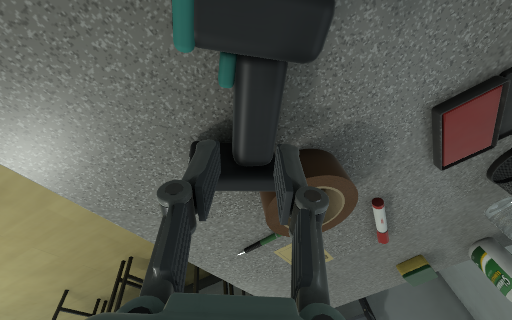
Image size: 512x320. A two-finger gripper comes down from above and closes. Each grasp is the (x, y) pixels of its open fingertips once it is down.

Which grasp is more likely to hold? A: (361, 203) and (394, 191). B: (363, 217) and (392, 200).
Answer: B

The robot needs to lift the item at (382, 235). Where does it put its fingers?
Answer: [[368, 224], [389, 216]]

